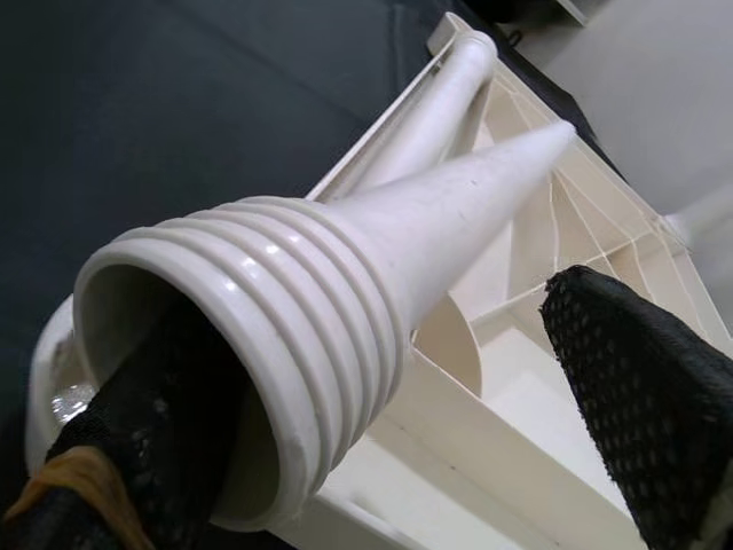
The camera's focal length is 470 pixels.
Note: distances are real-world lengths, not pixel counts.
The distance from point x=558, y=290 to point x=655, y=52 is 942 millimeters.
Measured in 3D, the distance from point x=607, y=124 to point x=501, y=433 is 849 millimeters.
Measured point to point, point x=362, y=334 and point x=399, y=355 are 13 millimeters apart.
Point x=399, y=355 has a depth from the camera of 75 millimeters.
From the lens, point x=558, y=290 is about 94 millimeters away.
